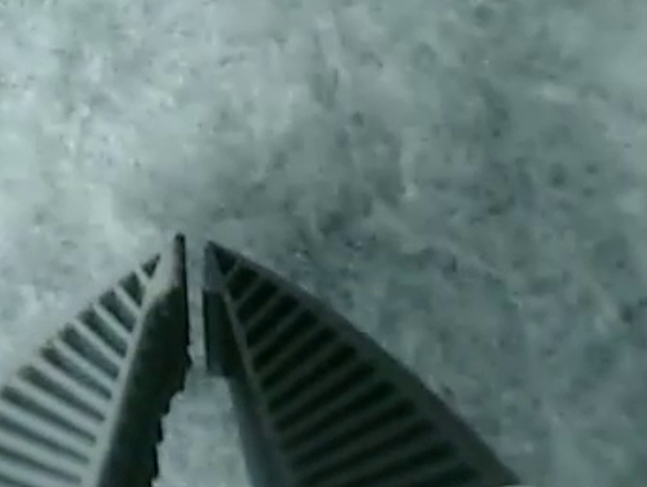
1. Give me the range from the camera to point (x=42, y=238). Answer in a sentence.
Its depth is about 5.5 inches.
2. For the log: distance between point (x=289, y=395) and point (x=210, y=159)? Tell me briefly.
About 2.0 inches apart.
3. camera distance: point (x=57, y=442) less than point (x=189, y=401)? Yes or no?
yes
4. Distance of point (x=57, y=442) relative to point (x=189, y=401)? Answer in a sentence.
They're about 1.8 inches apart.
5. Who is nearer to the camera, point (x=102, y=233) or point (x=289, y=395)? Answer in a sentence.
Point (x=289, y=395) sits closer.
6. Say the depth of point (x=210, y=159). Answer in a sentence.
The depth is 5.6 inches.
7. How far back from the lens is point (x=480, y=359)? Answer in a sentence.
It's 5.6 inches away.
